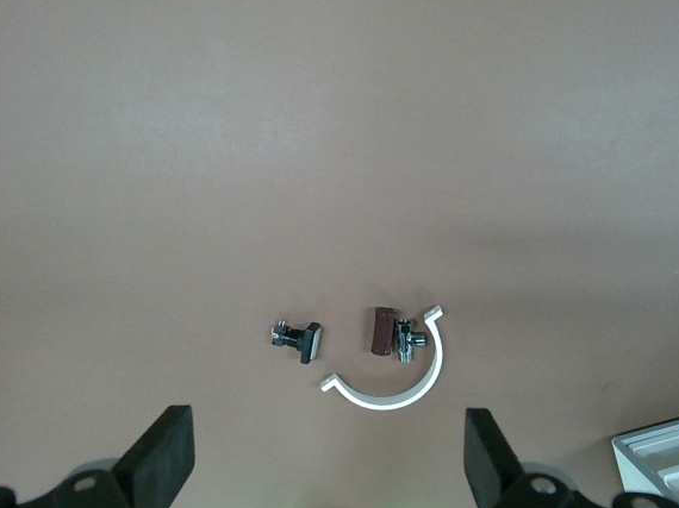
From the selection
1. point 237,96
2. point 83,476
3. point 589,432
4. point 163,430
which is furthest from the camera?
point 589,432

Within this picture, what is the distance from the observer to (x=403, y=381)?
0.65 meters

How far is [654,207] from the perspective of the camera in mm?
589

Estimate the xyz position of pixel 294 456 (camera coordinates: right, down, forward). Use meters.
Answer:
(-0.066, 0.299, 0.679)

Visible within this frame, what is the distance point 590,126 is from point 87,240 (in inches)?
26.80

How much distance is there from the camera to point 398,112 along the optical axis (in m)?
0.58

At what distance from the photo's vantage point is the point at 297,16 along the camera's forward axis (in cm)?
57.1

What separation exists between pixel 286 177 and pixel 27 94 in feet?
1.14

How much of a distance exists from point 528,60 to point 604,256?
0.28 m

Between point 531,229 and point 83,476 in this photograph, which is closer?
point 83,476

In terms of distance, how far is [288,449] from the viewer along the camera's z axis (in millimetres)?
677

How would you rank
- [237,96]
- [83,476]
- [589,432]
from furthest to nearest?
[589,432] > [237,96] > [83,476]

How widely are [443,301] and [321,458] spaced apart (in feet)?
0.97

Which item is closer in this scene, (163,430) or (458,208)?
(163,430)

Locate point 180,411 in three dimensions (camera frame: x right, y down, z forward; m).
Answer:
(-0.050, 0.050, 0.147)

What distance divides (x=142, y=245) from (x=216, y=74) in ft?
0.81

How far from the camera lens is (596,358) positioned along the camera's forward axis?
62.9 centimetres

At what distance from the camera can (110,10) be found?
582mm

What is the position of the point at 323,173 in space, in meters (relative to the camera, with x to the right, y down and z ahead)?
(-0.020, -0.105, 0.604)

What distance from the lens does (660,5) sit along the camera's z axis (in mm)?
546

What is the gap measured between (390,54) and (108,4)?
1.157ft

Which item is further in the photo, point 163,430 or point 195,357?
point 195,357

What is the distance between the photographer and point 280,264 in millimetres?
629
